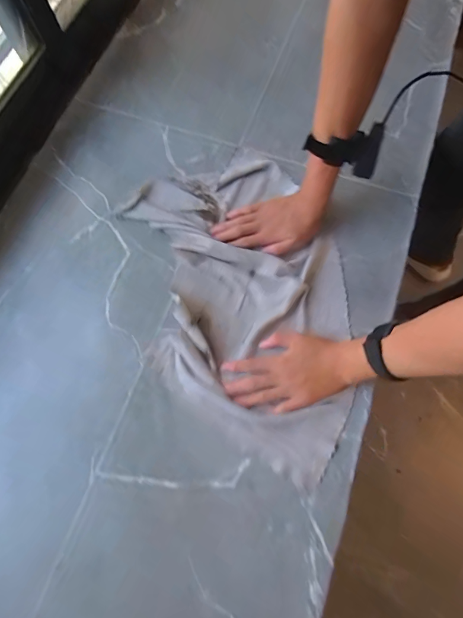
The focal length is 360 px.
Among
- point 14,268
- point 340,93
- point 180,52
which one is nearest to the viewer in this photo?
point 340,93

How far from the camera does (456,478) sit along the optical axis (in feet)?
4.500

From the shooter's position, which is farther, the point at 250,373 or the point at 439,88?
the point at 439,88

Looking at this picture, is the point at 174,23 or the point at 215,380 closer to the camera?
the point at 215,380

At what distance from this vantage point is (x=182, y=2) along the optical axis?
31.09 inches

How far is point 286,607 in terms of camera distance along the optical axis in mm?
425

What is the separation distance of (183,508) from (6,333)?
36.2 cm

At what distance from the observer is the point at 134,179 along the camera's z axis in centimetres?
61.9

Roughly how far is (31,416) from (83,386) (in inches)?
3.05

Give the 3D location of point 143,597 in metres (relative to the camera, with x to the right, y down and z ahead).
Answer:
(-0.103, 0.342, 0.433)

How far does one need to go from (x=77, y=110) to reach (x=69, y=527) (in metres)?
0.676

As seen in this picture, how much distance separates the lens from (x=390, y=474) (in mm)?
1039

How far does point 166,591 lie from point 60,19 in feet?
2.806

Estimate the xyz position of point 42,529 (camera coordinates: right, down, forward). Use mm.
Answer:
(-236, 277, 467)

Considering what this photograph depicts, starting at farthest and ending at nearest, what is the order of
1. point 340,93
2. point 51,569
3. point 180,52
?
point 180,52, point 51,569, point 340,93

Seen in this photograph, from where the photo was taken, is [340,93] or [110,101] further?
[110,101]

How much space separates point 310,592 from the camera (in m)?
0.427

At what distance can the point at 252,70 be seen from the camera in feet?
2.293

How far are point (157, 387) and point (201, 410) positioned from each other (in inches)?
2.81

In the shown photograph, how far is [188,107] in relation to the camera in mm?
678

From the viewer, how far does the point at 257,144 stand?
63.5 centimetres

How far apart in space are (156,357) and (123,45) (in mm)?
641

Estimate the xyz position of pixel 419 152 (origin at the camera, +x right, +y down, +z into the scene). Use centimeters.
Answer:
(32.8, -27.3, 61.2)
